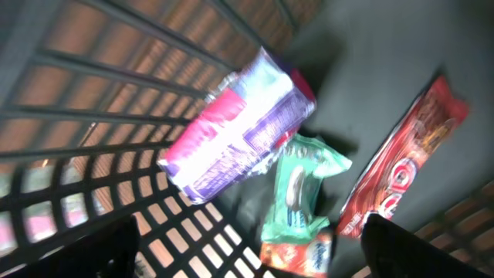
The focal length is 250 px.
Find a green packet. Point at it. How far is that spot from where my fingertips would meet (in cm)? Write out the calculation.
Where the fingertips would meet: pixel (246, 228), depth: about 9.5 cm
Green packet: pixel (311, 162), depth: about 25.2 cm
Forward = object depth - fingertip depth = 25.2 - 9.5 = 15.7 cm
Right of the fingertips: about 6.3 cm
Down from the fingertips: about -1.0 cm
Total distance = sqrt(forward^2 + right^2 + down^2) = sqrt(15.7^2 + 6.3^2 + (-1.0)^2) = 16.9 cm
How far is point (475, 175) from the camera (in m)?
0.23
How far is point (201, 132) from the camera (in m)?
0.18
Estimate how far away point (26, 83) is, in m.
0.12
